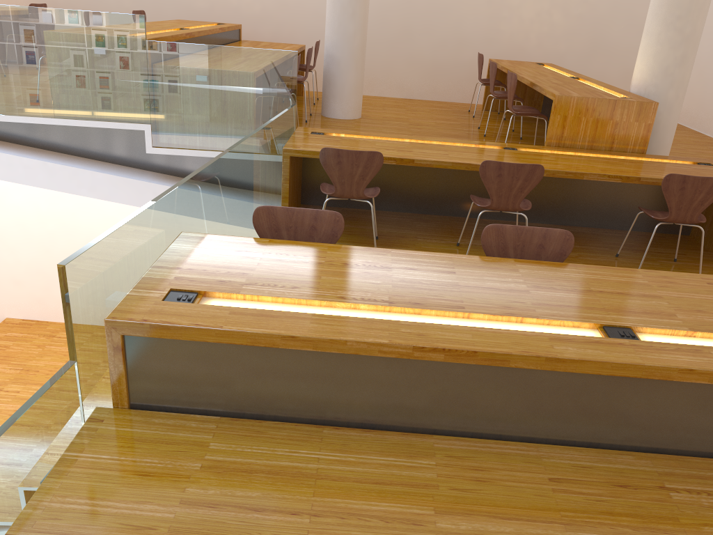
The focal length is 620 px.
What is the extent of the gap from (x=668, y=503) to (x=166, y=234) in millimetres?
1950

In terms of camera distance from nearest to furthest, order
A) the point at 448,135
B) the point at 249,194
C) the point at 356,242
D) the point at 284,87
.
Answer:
the point at 249,194, the point at 356,242, the point at 284,87, the point at 448,135

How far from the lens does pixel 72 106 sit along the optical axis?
4598 millimetres

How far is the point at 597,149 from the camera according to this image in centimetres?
470

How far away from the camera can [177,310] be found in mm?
1901

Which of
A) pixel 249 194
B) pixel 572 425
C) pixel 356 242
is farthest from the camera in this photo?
pixel 356 242

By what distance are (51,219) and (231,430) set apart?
27.4ft

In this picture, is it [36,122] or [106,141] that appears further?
[106,141]

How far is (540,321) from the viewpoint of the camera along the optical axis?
79.7 inches

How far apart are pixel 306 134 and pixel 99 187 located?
1717mm

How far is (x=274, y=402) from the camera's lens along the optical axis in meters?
1.92

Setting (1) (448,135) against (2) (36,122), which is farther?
(1) (448,135)

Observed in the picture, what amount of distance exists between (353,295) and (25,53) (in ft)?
12.2

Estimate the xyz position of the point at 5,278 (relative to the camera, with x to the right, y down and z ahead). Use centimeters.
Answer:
(-538, 17, 947)

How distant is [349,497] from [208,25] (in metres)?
6.34

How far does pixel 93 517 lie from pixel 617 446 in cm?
153

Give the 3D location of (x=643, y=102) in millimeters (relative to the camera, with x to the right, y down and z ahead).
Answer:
(2111, -1218, 4548)

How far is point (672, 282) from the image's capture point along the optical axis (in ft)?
7.83

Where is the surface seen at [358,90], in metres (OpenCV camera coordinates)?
(0.02, -1.83, 6.38)

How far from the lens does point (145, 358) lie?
1880 millimetres

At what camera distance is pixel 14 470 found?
162cm

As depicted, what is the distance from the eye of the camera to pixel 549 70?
6.55 meters

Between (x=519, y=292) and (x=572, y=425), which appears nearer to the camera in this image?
(x=572, y=425)
